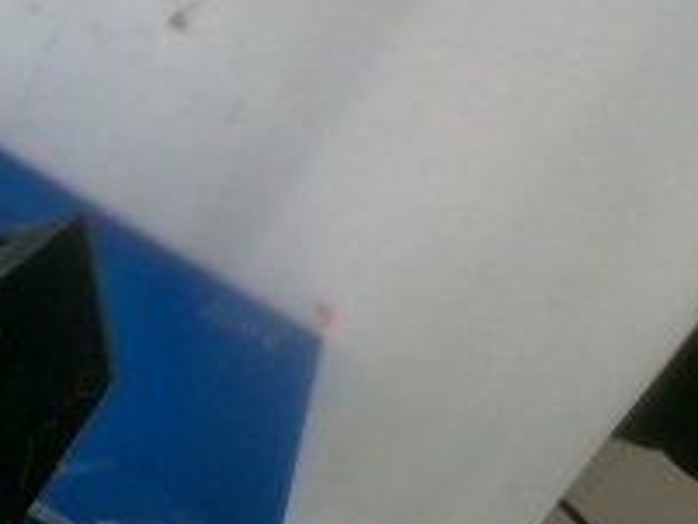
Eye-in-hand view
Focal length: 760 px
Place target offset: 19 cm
Operator: What's the spatial distance between the blue box at pixel (x=189, y=369) and the white sheet at pixel (x=446, y=144)? (Unit: mm) No need to be exact.
Robot: approx 135 millimeters
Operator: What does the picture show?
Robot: A blurry close view of a pale, slightly marked surface with a flat blue item on it and dark shapes at the left and right edges.
Operator: Estimate the distance between the camera and the white sheet at pixel (x=446, y=144). (Unit: mm) No need to be exact.
Robot: Its depth is about 309 millimeters.
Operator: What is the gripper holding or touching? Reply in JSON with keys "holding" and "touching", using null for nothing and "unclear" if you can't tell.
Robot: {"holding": null, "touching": "unclear"}
Operator: Looking at this photo, what's the depth of the blue box at pixel (x=189, y=369)? (Unit: mm) No need to be exact.
Robot: 260 millimeters, roughly.
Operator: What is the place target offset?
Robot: The place target offset is 19 cm.
Operator: how far away is pixel (x=158, y=223) from the camera in this shot
(Unit: mm) No need to be exact.
Robot: Around 326 millimeters.
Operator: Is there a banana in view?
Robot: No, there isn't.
